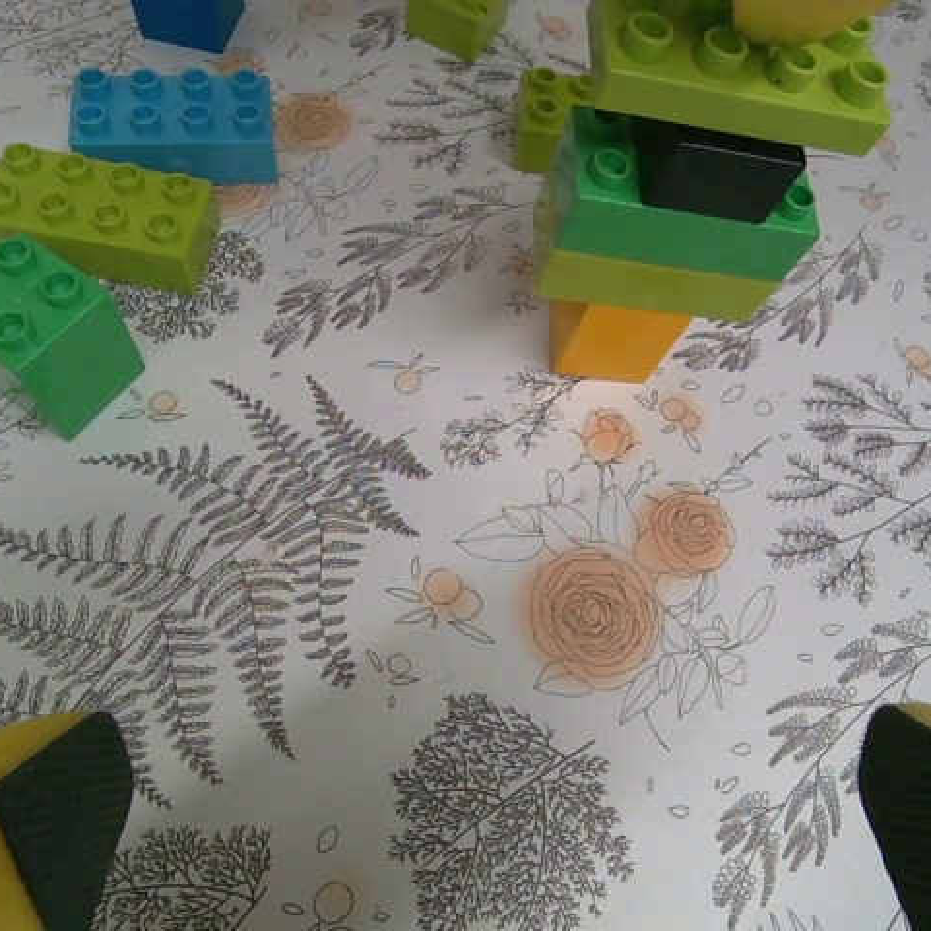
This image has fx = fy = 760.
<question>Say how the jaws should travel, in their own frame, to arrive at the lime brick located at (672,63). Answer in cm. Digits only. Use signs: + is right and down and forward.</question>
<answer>(3.6, -7.9, 10.0)</answer>
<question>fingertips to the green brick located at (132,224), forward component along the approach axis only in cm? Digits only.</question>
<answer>16.8</answer>
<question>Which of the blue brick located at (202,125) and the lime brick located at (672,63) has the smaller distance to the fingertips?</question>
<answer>lime brick</answer>
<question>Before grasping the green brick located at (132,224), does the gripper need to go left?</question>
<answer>Yes.</answer>
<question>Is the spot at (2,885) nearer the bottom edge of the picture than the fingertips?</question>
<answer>Yes.</answer>
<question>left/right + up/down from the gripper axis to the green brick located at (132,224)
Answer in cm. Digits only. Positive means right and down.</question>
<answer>(-10.7, -3.9)</answer>
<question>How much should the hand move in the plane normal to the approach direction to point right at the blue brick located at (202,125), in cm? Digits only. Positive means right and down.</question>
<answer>(-9.2, -6.5)</answer>
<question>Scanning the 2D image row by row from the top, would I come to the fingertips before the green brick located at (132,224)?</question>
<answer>No.</answer>
